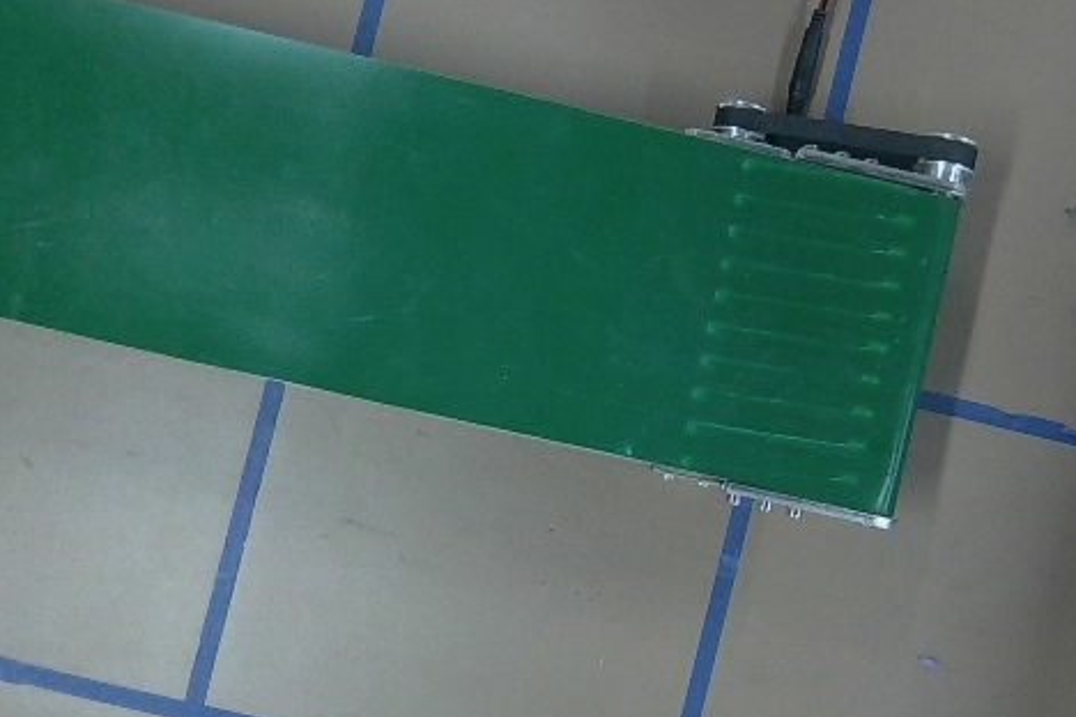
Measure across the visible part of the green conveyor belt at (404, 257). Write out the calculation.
Actual size: about 14.5 cm
Edges: (372, 399), (445, 79)
Size in the image = sqrt((445 - 372)^2 + (399 - 79)^2) = 328 px
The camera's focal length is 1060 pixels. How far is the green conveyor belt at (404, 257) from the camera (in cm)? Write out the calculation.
Depth = focal length * actual size / size in the image = 1060 * 14.5 / 328 = 46.9 cm
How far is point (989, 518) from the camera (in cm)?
55.1
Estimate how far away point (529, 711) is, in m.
0.538
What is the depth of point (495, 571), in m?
0.538
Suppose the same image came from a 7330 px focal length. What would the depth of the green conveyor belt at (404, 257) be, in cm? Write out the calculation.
Depth = focal length * actual size / size in the image = 7330 * 14.5 / 328 = 324.0 cm
